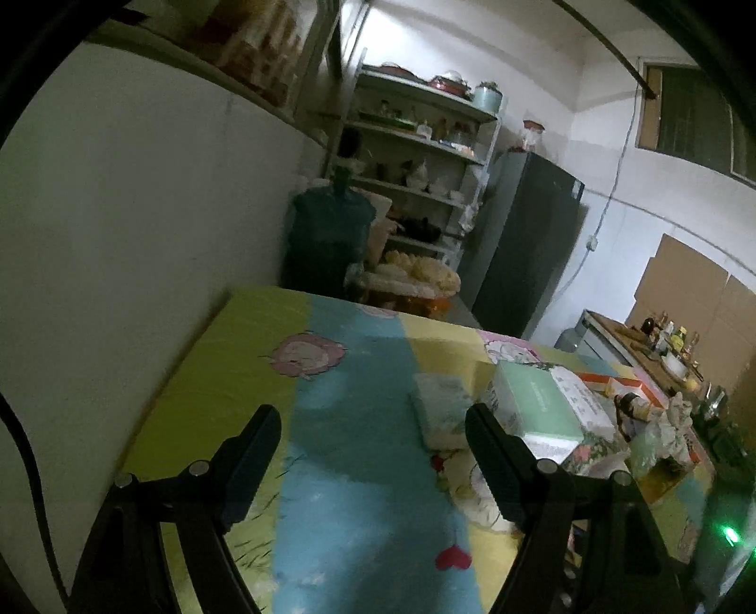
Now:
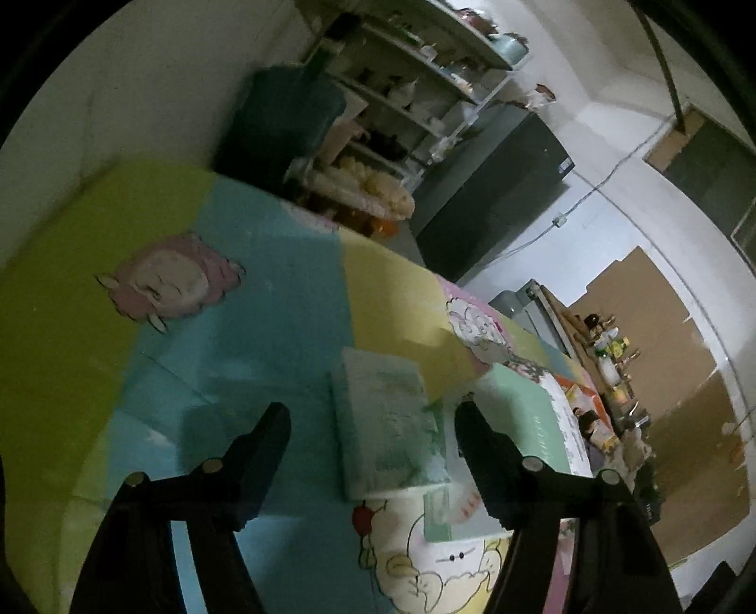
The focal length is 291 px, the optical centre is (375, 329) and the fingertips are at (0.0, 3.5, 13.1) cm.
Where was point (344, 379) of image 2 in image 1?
[416, 388]
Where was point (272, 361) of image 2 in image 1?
[375, 388]
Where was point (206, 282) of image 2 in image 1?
[327, 355]
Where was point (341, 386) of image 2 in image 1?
[415, 392]
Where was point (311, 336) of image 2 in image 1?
[394, 373]
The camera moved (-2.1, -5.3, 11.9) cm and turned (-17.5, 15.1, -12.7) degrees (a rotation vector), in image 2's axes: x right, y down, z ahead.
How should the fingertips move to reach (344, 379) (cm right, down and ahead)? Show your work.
Same point in image 1: (416, 388)
Lens distortion: small
Corrected for the turn = (416, 388) rotated by (17.5, -15.1, 12.7) degrees = (335, 297)
Disparity in y = 297 - 379 = -82 px
Pixels from centre = 297 - 329 = -32 px
Depth = (focal length * move down - pixels from centre * move ahead) / disparity = (291 * (-5.3) - (-32) * 11.9) / (-82) = (-1542.3 - (-380.8)) / (-82) = -1161.5 / (-82) = 14.2 cm
Right of the camera = (x - centre x) * depth / focal length = (344 - 375) * 14.2 / 291 = -1.5 cm
Down from the camera = (y - centre y) * depth / focal length = (379 - 329) * 14.2 / 291 = 2.4 cm
From the fingertips = (right, down, depth) - fingertips = (-1.5, 2.4, 14.2) - (0.0, 3.5, 13.1) = (-1.5, -1.1, 1.1) cm
If I closed now, would that point be between the fingertips? maybe
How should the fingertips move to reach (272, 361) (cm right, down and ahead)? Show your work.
Same point in image 1: (375, 388)
Lens distortion: small
Corrected for the turn = (375, 388) rotated by (17.5, -15.1, 12.7) degrees = (294, 289)
Disparity in y = 289 - 361 = -72 px
Pixels from centre = 289 - 329 = -40 px
Depth = (focal length * move down - pixels from centre * move ahead) / disparity = (291 * (-5.3) - (-40) * 11.9) / (-72) = (-1542.3 - (-476)) / (-72) = -1066.3 / (-72) = 14.8 cm
Right of the camera: about -5.4 cm
Down from the camera: about 1.7 cm
From the fingertips = (right, down, depth) - fingertips = (-5.4, 1.7, 14.8) - (0.0, 3.5, 13.1) = (-5.4, -1.8, 1.7) cm
If I closed now, would that point be between the fingertips? no
